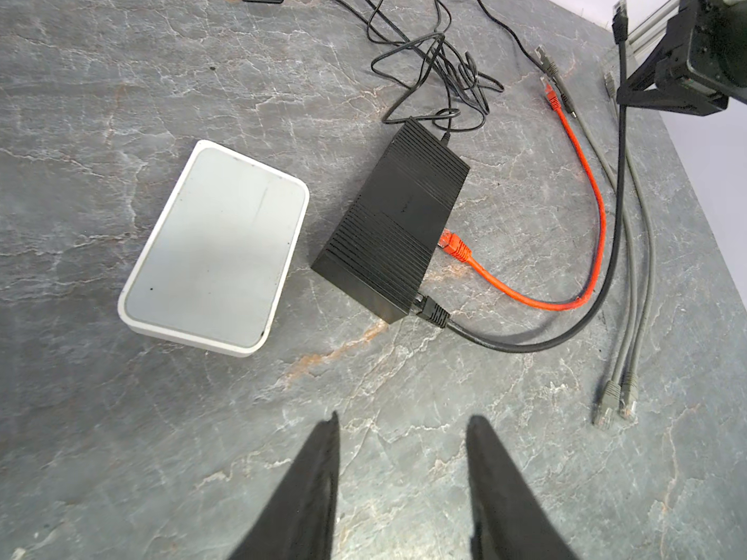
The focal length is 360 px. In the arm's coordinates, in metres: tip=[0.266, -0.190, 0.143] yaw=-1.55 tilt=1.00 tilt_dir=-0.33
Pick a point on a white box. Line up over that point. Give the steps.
White box: at (216, 250)
Where the gripper would land: (280, 433)
Gap right in the image ≈ -0.050 m
Gap up in the image ≈ 0.085 m
Image right, in the arm's axes = (cos(yaw), sin(yaw)) = (cos(-1.55), sin(-1.55)) = (0.021, -1.000)
Image up, in the arm's axes = (-sin(yaw), cos(yaw)) = (1.000, 0.021)
Move = gap right × image right + gap up × image up = -0.050 × (0.021, -1.000) + 0.085 × (1.000, 0.021) = (0.084, 0.052) m
Target = tip + move = (0.266, -0.190) + (0.084, 0.052) = (0.350, -0.138) m
Length of the move = √(0.084² + 0.052²) = 0.099 m
Lined up before the move (within 0.02 m)? 0.099 ≥ 0.02, so no
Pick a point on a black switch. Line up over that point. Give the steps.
Black switch: at (391, 222)
Where the gripper would land: (280, 433)
Gap right in the image ≈ 0.054 m
Gap up in the image ≈ 0.122 m
Image right, in the arm's axes = (cos(yaw), sin(yaw)) = (cos(-1.55), sin(-1.55)) = (0.021, -1.000)
Image up, in the arm's axes = (-sin(yaw), cos(yaw)) = (1.000, 0.021)
Move = gap right × image right + gap up × image up = 0.054 × (0.021, -1.000) + 0.122 × (1.000, 0.021) = (0.123, -0.051) m
Target = tip + move = (0.266, -0.190) + (0.123, -0.051) = (0.389, -0.241) m
Length of the move = √(0.123² + (-0.051)²) = 0.133 m
Lined up before the move (within 0.02 m)? 0.133 ≥ 0.02, so no
